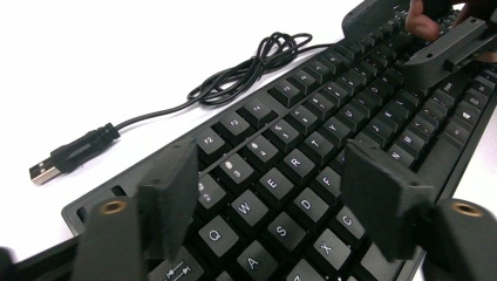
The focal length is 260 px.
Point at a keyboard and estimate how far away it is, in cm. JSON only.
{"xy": [277, 231], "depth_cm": 11.5}
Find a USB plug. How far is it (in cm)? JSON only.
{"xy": [76, 152], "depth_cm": 13.5}
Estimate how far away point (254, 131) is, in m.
0.151
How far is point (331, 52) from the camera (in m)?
0.213
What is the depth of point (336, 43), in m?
0.221
